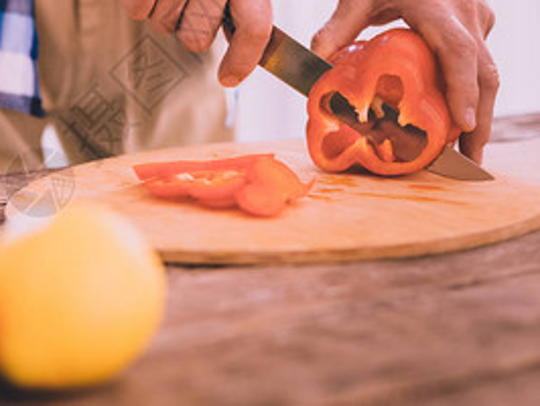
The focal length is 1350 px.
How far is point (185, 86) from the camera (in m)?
1.085
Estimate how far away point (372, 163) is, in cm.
84.1
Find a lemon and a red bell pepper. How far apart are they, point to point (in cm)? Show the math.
Lemon: at (72, 299), depth ~ 49.4 cm
Red bell pepper: at (376, 104), depth ~ 85.8 cm
Difference across the image ~ 19.3 cm
Depth difference = 85.8 - 49.4 = 36.4 cm
Distance = sqrt(difference across the image**2 + depth difference**2) = sqrt(19.3**2 + 36.4**2) = 41.2 cm
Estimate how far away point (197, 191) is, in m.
0.757
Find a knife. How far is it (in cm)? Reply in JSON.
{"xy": [344, 110], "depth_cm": 86.2}
